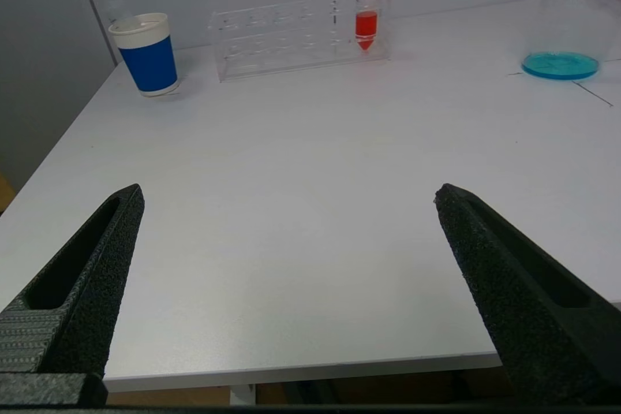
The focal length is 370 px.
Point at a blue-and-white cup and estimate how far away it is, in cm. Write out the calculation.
Position in the image: (140, 32)
Opposite edges: (124, 59), (172, 51)
Size in pixels = sqrt((172 - 124)**2 + (59 - 51)**2) = 49 px
True size ~ 6.4 cm
Depth = focal length * true size / size in pixels = 370 * 6.4 / 49 = 48.3 cm
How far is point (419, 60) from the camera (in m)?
0.497
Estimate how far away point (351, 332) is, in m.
0.224
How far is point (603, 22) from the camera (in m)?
0.381
